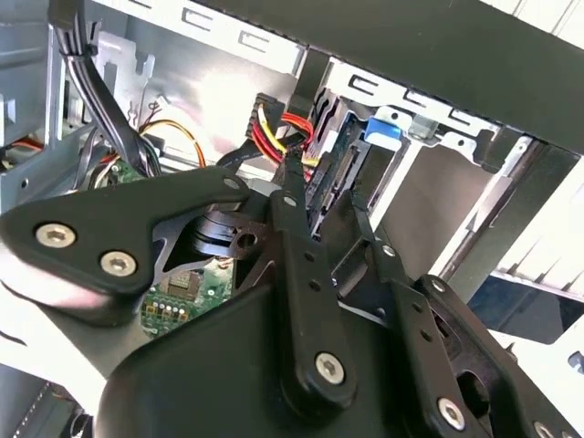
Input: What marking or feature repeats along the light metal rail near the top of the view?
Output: The rail has a row of slots cut into it.
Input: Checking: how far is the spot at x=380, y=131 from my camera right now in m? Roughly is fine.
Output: 0.16
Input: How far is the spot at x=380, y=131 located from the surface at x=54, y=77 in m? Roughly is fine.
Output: 0.18
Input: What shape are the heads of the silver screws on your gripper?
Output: The screw heads are round.
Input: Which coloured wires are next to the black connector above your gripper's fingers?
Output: Red and yellow wires are next to the black connector.
